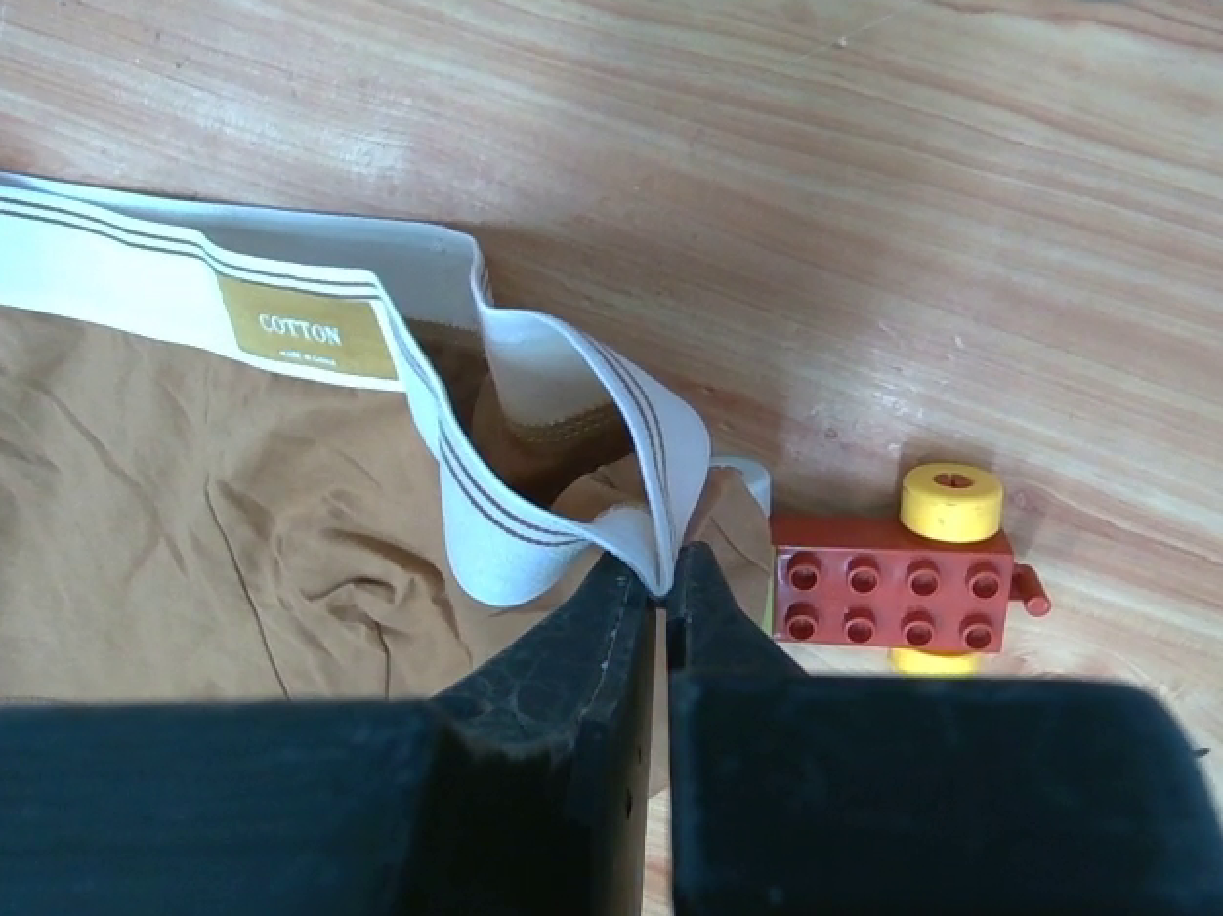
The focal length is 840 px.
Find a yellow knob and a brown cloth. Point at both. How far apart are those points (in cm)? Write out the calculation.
Yellow knob: at (952, 493), depth ≈ 22.4 cm
Brown cloth: at (204, 534), depth ≈ 27.5 cm
Gap in the image plane ≈ 23.2 cm
Depth gap = 27.5 - 22.4 = 5.1 cm
Total distance = √(gap in the image plane² + depth gap²) = √(23.2² + 5.1²) = 23.8 cm
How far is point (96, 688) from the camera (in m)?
0.303
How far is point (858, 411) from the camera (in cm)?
24.1
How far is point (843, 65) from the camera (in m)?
0.209
